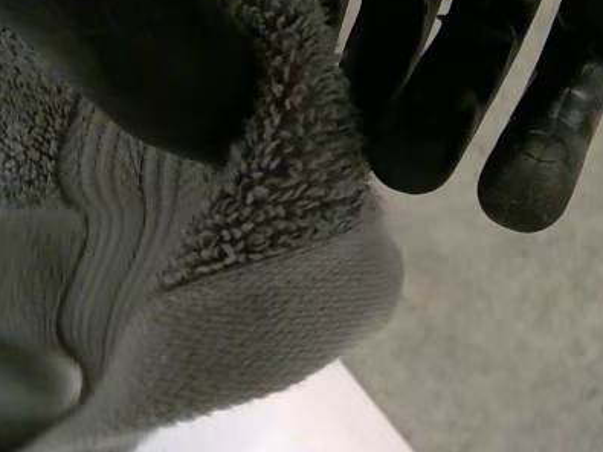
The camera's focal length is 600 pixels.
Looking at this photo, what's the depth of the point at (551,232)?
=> around 622 mm
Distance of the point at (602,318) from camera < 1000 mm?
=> yes
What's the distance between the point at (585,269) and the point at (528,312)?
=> around 75 mm
